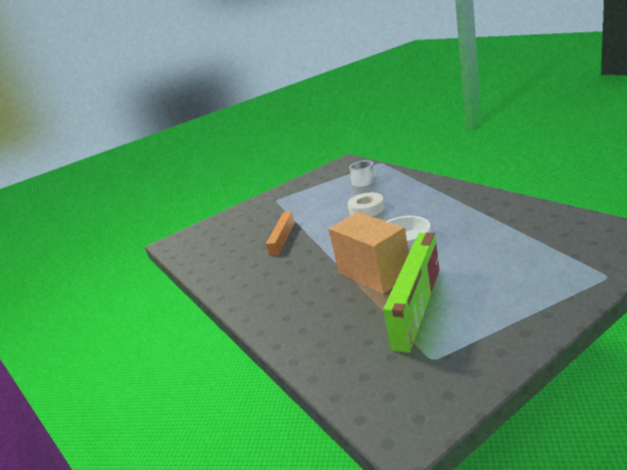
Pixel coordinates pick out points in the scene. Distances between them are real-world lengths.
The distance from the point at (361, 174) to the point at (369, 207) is 14.3 cm.
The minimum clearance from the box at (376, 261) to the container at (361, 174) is 27.3 cm.
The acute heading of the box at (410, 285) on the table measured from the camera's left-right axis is 66°.
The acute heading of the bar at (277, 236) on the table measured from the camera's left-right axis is 78°.
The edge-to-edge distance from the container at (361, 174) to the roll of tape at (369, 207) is 7.9 cm.
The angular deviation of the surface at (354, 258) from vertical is 0°.
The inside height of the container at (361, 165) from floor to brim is 3.1 cm.
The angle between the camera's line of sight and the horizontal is 27°.
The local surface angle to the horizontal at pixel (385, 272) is 90°.
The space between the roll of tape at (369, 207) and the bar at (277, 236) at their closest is 10.3 cm.
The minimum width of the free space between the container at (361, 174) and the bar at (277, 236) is 16.7 cm.
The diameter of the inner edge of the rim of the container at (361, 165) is 4.1 cm.
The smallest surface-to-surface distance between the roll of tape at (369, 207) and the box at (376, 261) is 13.0 cm.
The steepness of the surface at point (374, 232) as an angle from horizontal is 0°.
